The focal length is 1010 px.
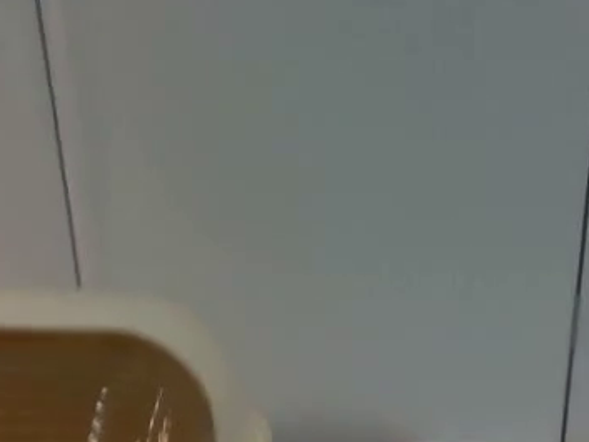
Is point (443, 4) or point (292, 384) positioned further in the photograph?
point (292, 384)

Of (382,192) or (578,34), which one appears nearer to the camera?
(578,34)

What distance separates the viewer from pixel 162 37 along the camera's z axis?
28.74 inches

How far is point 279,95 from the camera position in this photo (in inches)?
29.00

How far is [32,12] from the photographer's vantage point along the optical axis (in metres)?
0.737

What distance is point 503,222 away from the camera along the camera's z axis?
29.82 inches

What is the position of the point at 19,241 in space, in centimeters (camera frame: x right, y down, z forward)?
(-22.0, 1.6, 83.3)

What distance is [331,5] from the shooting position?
2.292 ft

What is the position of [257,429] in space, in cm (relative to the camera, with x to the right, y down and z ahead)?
(-2.3, 13.0, 63.2)

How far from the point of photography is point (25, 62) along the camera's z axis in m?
0.757

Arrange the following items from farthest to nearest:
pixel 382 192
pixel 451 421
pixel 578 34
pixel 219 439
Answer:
pixel 451 421 → pixel 382 192 → pixel 578 34 → pixel 219 439

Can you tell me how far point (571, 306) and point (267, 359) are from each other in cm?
25.4

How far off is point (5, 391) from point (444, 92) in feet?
1.177

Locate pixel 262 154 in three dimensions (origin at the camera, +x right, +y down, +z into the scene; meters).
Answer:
(-0.024, -0.050, 0.761)

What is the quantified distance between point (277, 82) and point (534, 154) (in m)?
0.192

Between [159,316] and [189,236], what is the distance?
0.820ft

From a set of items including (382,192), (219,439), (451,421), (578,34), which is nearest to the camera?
(219,439)

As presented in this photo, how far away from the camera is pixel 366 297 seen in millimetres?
809

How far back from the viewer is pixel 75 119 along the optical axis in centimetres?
77.3

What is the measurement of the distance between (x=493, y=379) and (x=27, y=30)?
451mm

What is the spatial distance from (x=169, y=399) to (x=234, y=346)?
0.314 metres

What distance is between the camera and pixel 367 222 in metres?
0.775

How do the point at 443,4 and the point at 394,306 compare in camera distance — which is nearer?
the point at 443,4
